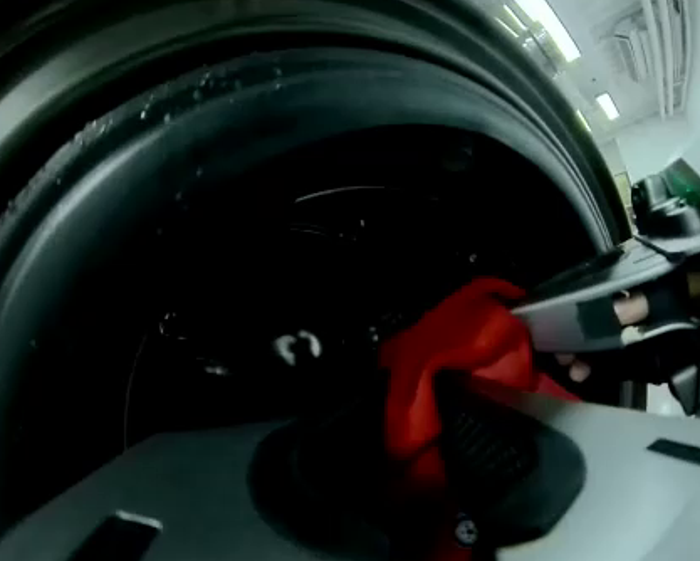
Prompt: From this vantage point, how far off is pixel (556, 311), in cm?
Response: 9 centimetres

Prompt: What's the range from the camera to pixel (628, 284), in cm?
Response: 6 centimetres

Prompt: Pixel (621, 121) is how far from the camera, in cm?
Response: 231 centimetres

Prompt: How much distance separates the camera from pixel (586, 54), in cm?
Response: 134 centimetres

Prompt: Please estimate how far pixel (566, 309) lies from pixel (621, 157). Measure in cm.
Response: 588 centimetres

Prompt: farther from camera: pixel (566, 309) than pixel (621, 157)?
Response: no

